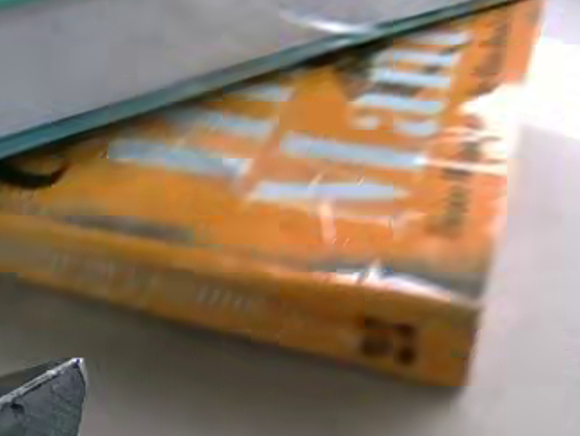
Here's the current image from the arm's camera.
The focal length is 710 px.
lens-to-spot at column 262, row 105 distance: 8 inches.
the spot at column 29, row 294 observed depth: 7 inches.
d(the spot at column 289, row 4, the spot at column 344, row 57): 1 inch.
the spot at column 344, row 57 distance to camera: 8 inches.
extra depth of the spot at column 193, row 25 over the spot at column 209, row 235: 1 inch.
